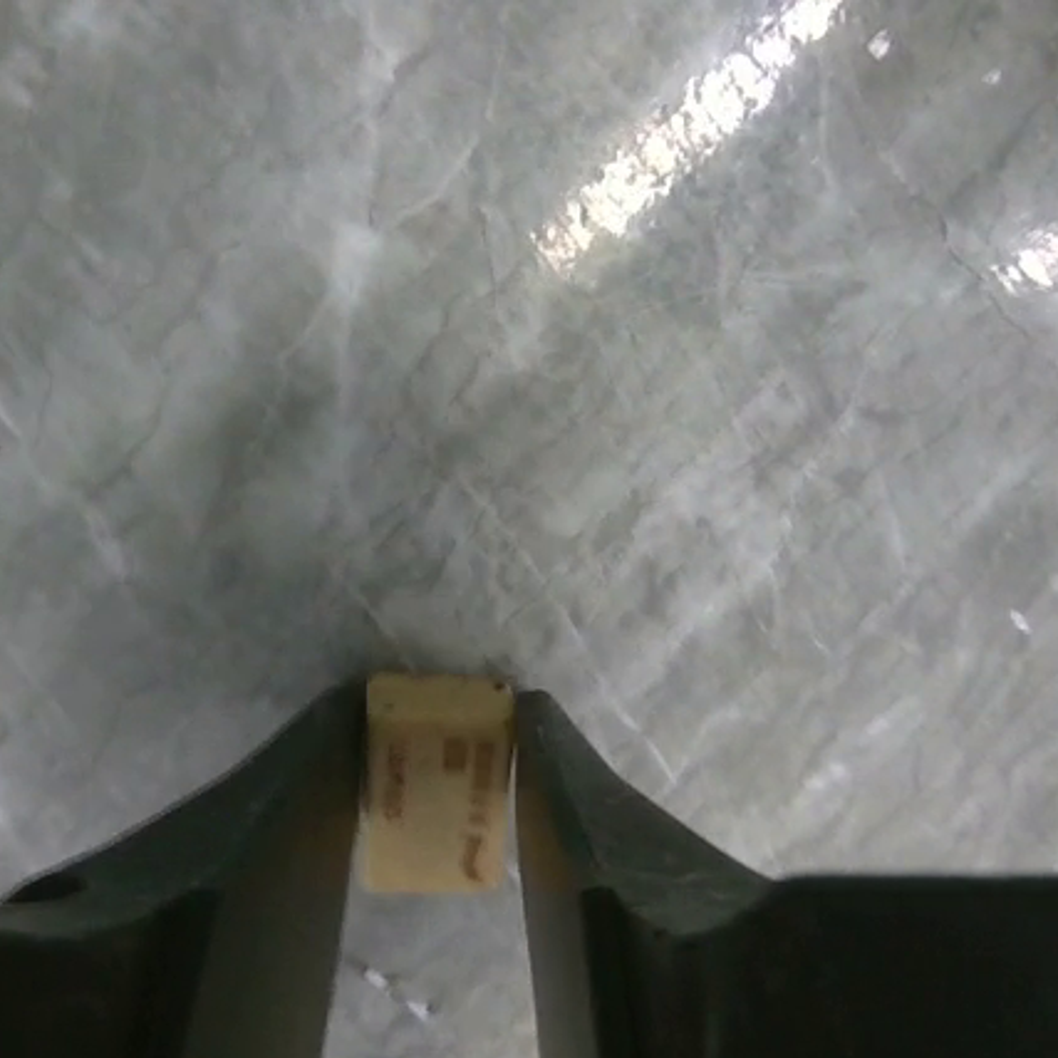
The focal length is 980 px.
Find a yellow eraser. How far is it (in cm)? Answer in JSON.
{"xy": [437, 786], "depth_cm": 14.4}
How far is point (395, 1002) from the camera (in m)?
0.180
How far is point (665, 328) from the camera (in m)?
0.131
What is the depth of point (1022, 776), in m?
0.170
